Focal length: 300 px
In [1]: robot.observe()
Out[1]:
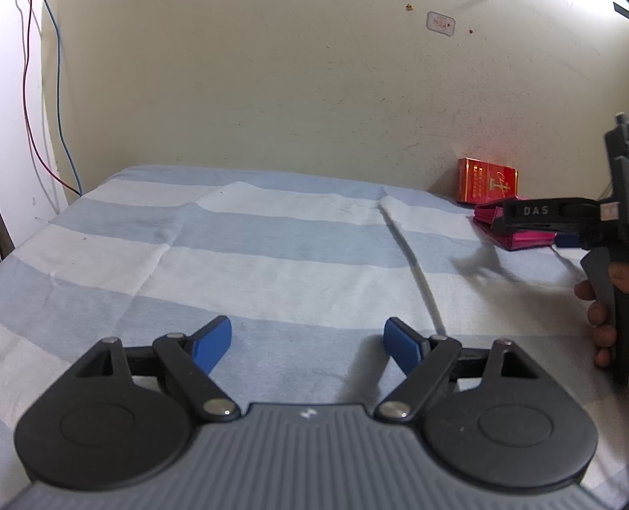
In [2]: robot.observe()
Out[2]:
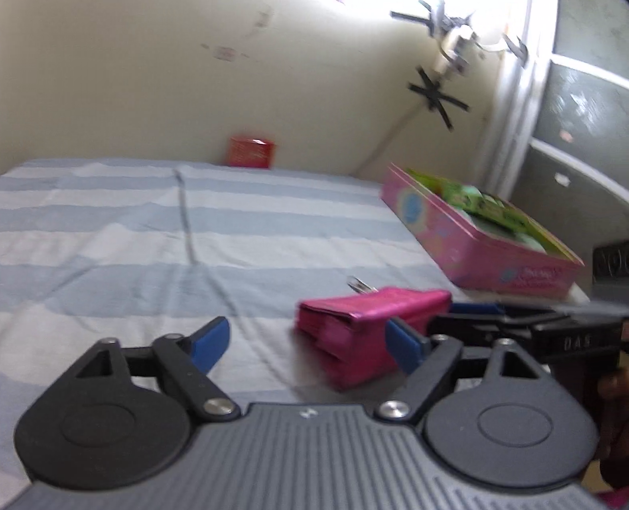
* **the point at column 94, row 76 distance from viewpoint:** 0.340 m
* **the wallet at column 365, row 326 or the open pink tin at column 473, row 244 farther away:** the open pink tin
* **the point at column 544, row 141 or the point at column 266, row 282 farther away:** the point at column 544, row 141
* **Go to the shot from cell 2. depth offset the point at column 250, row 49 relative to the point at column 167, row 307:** 0.251 m
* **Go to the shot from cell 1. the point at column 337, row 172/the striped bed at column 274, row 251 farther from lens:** the point at column 337, row 172
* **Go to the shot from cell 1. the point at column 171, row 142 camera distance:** 0.336 m
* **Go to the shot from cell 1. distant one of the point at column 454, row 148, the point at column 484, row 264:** the point at column 454, row 148
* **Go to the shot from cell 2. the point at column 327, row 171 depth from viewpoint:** 0.640 m
